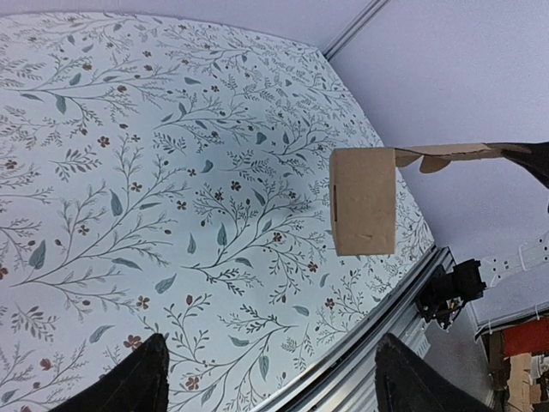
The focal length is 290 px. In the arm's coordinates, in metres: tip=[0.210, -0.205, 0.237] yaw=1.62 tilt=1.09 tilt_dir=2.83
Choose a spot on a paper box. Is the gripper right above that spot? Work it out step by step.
Paper box: pixel (363, 186)
Where the gripper would land: (146, 350)
Error right in the image ≈ 0.107 m
Error up in the image ≈ 0.128 m
Image right, in the arm's axes = (cos(yaw), sin(yaw)) = (cos(1.62), sin(1.62)) = (-0.049, 0.999)
Image up, in the arm's axes = (-sin(yaw), cos(yaw)) = (-0.999, -0.049)
Move = error right × image right + error up × image up = 0.107 × (-0.049, 0.999) + 0.128 × (-0.999, -0.049) = (-0.133, 0.101) m
Target = tip + move = (0.210, -0.205) + (-0.133, 0.101) = (0.077, -0.104) m
Distance to move = √((-0.133)² + 0.101²) = 0.167 m
Lined up (within 0.02 m)? 0.167 ≥ 0.02, so no
